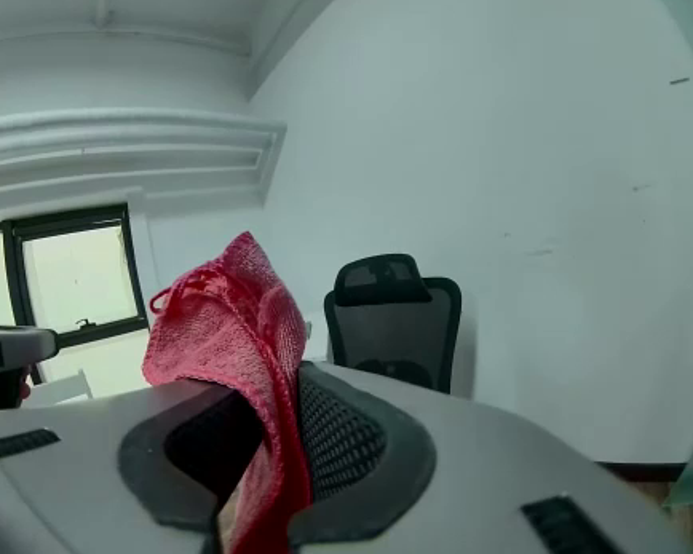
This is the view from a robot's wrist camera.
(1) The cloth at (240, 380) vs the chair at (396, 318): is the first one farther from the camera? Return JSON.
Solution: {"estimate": false}
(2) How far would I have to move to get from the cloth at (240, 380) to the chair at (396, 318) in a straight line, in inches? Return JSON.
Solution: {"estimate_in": 33.8}
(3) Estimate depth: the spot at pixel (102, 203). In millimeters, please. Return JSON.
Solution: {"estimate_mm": 1053}
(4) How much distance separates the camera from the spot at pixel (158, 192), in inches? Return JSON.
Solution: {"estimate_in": 48.8}
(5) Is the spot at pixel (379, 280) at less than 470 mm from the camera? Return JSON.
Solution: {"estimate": false}
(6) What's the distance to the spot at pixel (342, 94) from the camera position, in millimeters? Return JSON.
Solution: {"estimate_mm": 1078}
